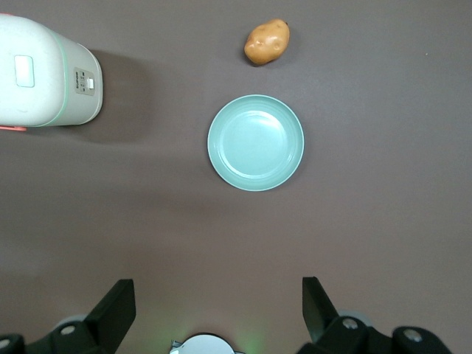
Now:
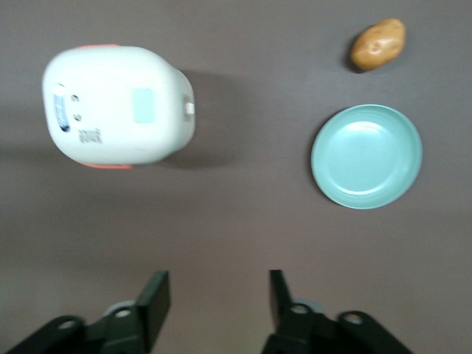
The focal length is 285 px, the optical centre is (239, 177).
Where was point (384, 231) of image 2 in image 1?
[275, 214]
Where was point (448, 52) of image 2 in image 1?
[331, 55]
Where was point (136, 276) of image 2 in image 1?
[45, 242]
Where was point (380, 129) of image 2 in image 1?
[270, 118]
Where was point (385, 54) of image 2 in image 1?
[269, 50]
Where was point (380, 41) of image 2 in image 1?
[264, 38]
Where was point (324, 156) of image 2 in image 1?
[220, 140]
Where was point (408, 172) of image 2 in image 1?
[294, 160]
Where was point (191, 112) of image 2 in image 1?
[92, 87]
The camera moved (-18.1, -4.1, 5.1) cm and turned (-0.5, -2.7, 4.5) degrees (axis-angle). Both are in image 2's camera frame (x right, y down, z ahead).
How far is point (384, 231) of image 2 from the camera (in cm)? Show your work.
In image 1: (275, 214)
Lens distortion: small
With the camera's turn undone = (275, 214) rotated by (0.5, 2.7, -4.5) degrees = (291, 208)
Disparity in x = 291 - 384 = -93 px
Pixels from centre = 291 - 239 = 52 px
Depth = (focal length * move right - pixels from centre * move ahead) / disparity = (285 * (-18.1) - 52 * 5.1) / (-93) = (-5158.5 - 265.2) / (-93) = -5423.7 / (-93) = 58.3 cm
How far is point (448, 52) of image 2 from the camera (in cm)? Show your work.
In image 1: (331, 55)
Lens distortion: small
With the camera's turn undone = (331, 55) rotated by (0.5, 2.7, -4.5) degrees = (336, 43)
Disparity in x = 336 - 448 = -112 px
Pixels from centre = 336 - 239 = 97 px
Depth = (focal length * move right - pixels from centre * move ahead) / disparity = (285 * (-18.1) - 97 * 5.1) / (-112) = (-5158.5 - 494.7) / (-112) = -5653.2 / (-112) = 50.5 cm
